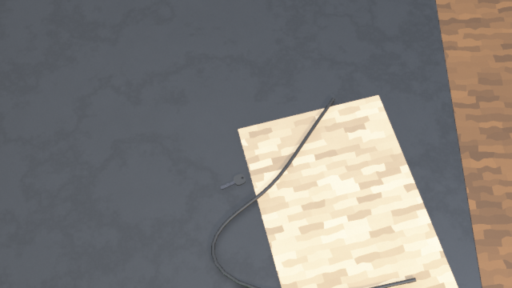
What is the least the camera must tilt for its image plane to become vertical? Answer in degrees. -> 61 deg
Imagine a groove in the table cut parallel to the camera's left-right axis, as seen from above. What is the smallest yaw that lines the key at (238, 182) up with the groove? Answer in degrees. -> 26 deg
